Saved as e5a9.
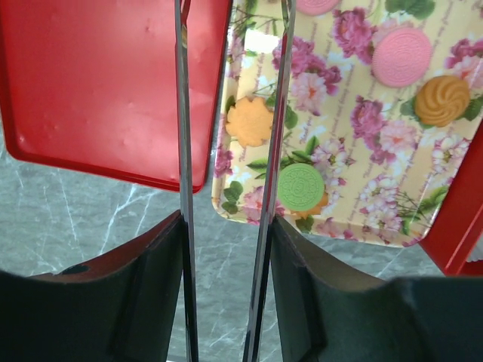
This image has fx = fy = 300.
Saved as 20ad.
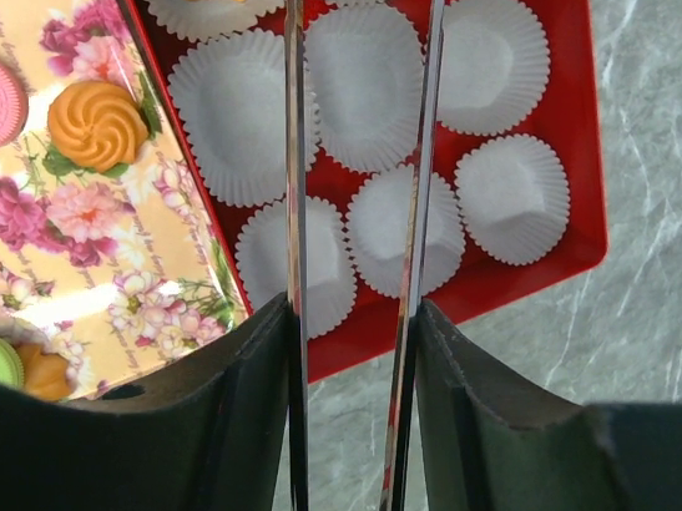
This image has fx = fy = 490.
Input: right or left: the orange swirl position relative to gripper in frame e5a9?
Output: right
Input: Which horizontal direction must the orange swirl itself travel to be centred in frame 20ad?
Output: right
